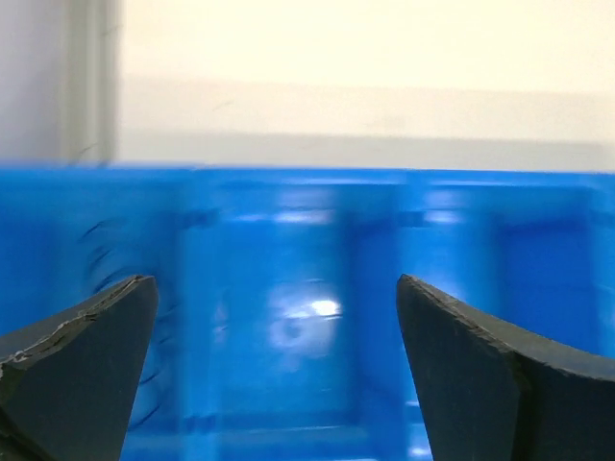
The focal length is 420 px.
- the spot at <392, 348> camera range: 32.5 cm
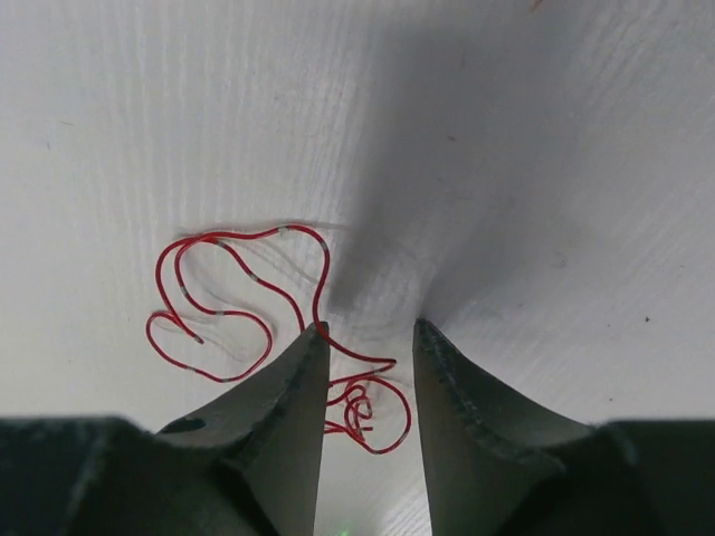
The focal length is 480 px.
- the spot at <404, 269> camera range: 13.5 cm
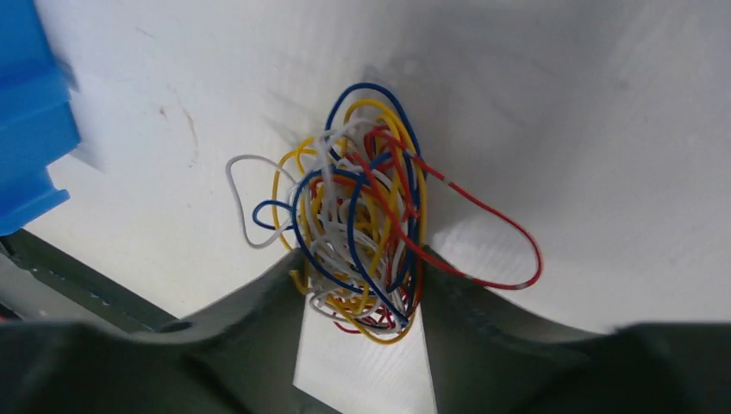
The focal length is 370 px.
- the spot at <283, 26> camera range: 12.6 cm
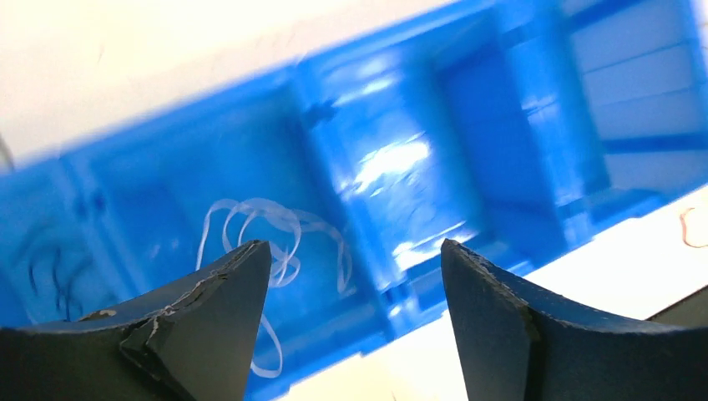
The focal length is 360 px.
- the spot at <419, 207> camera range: 36.9 cm
